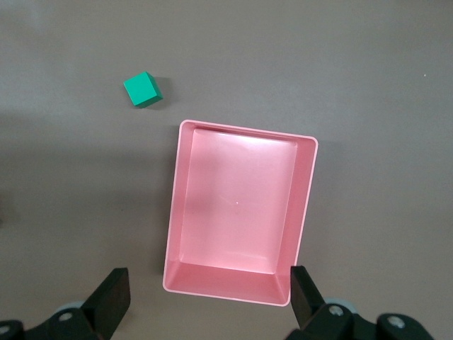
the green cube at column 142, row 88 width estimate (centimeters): 5.5
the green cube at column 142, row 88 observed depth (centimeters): 51.7
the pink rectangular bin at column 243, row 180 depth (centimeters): 58.5
